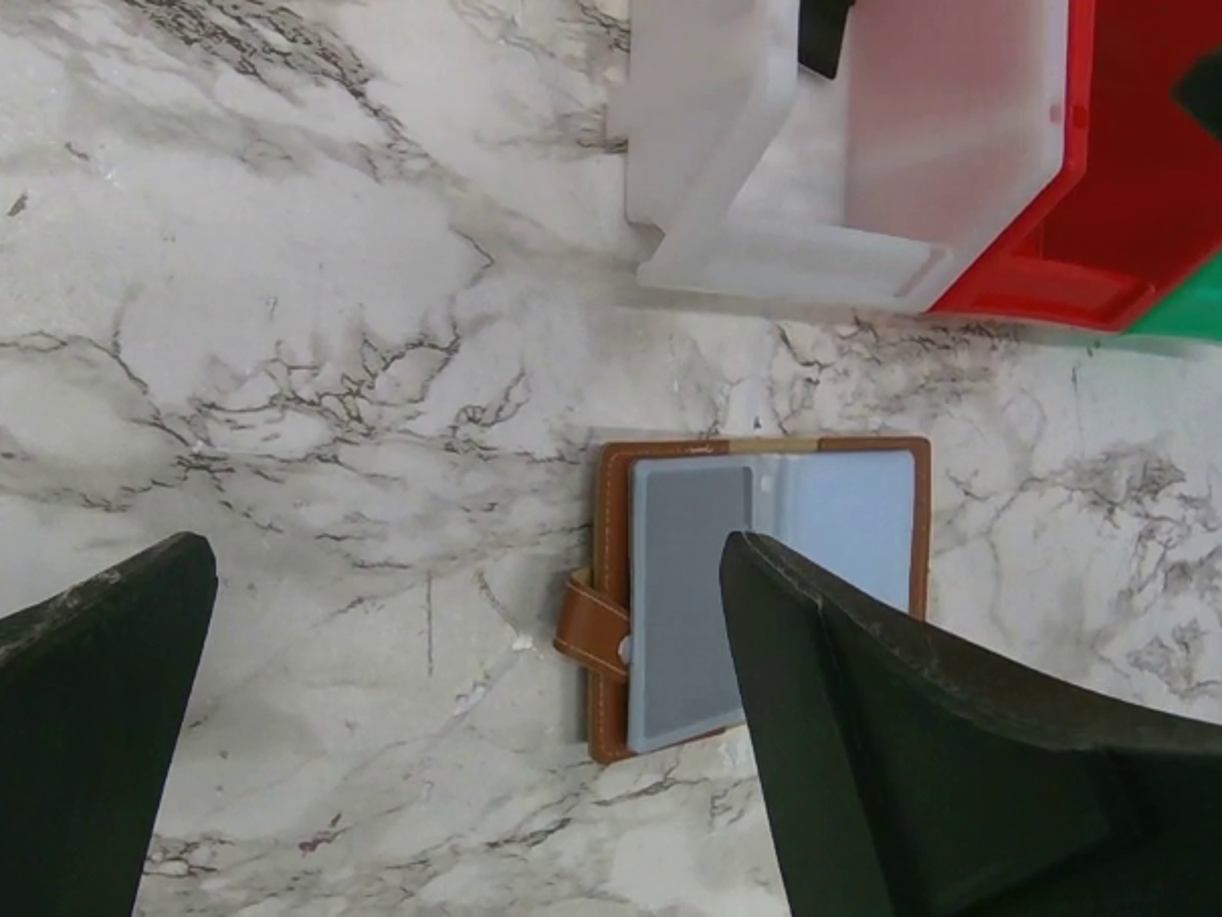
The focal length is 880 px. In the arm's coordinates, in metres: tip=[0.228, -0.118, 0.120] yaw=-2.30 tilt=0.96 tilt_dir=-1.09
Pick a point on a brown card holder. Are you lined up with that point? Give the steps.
Brown card holder: at (590, 635)
Going straight down, the gripper lands at: (309, 509)
Gap right in the picture ≈ 0.081 m
Gap up in the picture ≈ -0.040 m
Picture right, in the arm's axes = (cos(yaw), sin(yaw)) = (cos(-2.30), sin(-2.30)) = (-0.666, -0.746)
Picture up, in the arm's axes = (-sin(yaw), cos(yaw)) = (0.746, -0.666)
Move = gap right · picture right + gap up · picture up = 0.081 · (-0.666, -0.746) + (-0.040) · (0.746, -0.666) = (-0.084, -0.034) m
Goal = tip + move = (0.228, -0.118) + (-0.084, -0.034) = (0.144, -0.152) m
Length of the move = √((-0.084)² + (-0.034)²) = 0.091 m
Lined up (within 0.02 m)? 0.091 ≥ 0.02, so no
